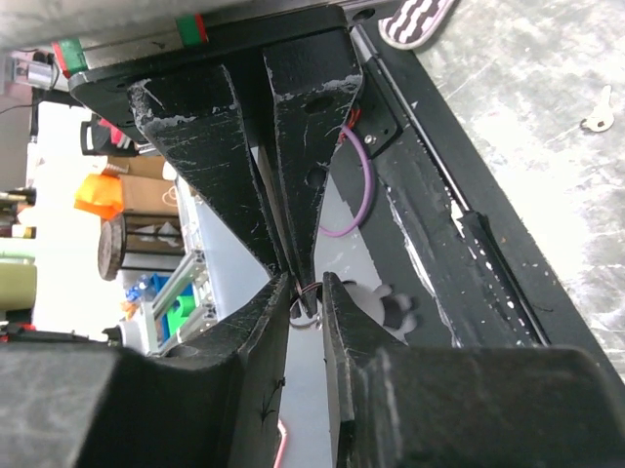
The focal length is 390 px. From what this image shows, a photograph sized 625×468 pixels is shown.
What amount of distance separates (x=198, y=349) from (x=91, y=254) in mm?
2420

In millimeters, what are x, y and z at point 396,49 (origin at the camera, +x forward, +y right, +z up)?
(448, 90, 215)

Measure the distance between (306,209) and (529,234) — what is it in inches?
10.55

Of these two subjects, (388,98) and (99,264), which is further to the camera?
(99,264)

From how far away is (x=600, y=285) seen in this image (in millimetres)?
283

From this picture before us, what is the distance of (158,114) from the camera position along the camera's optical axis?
7.8 centimetres

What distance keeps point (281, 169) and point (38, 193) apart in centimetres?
267.2

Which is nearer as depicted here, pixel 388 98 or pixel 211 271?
pixel 388 98

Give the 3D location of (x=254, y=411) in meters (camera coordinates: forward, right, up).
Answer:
(0.071, -0.012, -0.034)

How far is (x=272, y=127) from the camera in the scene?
9.5cm

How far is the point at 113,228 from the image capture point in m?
1.96

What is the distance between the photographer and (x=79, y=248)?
213.8 centimetres

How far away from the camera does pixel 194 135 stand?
0.280 feet

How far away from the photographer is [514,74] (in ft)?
1.12

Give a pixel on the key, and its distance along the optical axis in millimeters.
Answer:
(598, 118), 291 millimeters

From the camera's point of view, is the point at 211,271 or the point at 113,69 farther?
the point at 211,271

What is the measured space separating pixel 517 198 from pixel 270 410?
0.31 metres

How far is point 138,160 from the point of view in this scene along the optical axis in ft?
7.29
